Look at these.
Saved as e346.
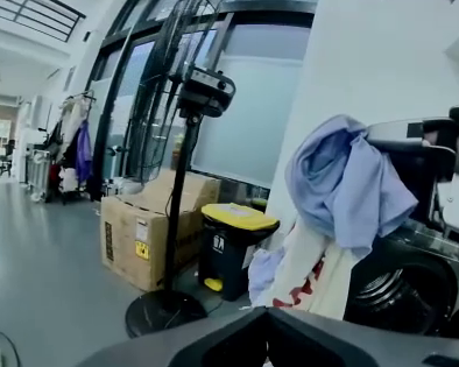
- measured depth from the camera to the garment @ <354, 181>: 14.2 cm.
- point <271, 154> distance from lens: 152.5 cm.
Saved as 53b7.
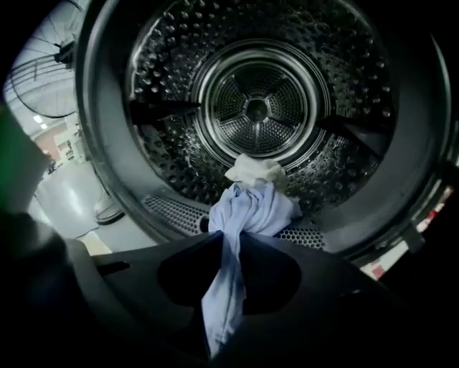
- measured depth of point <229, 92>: 39.4 cm.
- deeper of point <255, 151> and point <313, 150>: Point <255, 151>.
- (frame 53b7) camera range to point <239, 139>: 49.7 cm.
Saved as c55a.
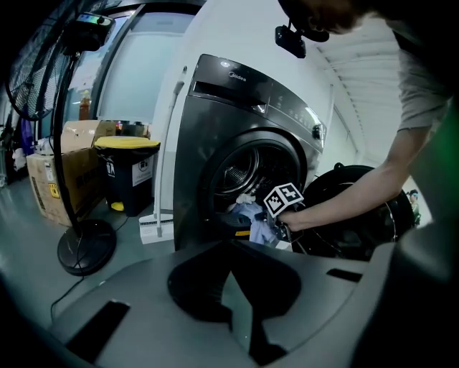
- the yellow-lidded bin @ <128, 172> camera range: 53.8 cm.
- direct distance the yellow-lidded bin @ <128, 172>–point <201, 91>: 67.8 cm.
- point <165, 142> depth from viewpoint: 43.0 cm.
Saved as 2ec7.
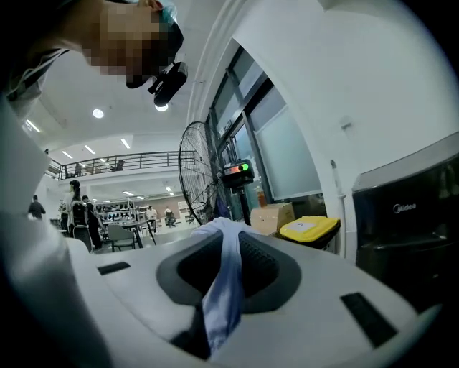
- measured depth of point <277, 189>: 163.3 cm.
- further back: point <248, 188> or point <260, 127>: Point <248, 188>.
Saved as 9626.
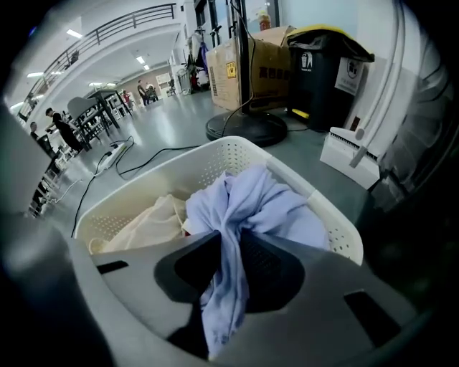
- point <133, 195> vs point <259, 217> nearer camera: Point <259, 217>.
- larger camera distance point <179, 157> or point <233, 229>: Point <179, 157>.
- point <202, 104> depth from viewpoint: 103.4 cm.
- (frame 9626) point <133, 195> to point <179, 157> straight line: 10.5 cm.
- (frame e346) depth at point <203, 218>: 107.1 cm.
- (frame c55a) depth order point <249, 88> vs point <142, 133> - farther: Point <142, 133>.
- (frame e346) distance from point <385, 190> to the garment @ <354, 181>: 3.8 cm.
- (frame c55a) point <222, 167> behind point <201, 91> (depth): 9.9 cm.
